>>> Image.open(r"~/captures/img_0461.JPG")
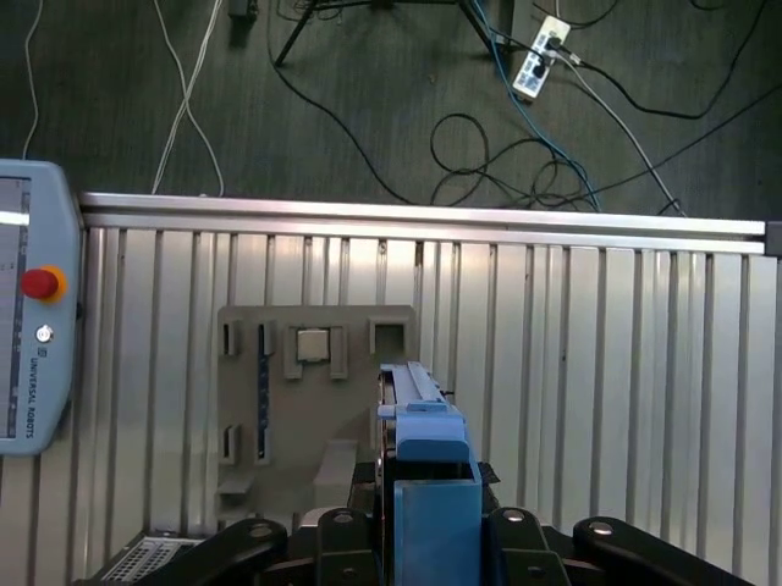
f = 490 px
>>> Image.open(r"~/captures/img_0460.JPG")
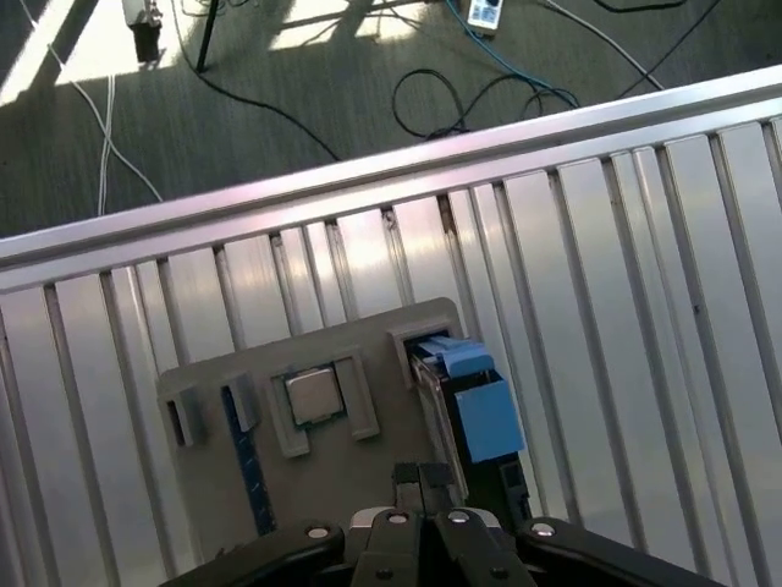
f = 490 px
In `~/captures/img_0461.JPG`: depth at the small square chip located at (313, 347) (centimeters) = 50
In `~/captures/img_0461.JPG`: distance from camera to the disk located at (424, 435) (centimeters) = 13
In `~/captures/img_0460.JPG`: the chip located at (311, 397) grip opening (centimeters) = 3
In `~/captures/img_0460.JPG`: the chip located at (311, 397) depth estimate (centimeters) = 32
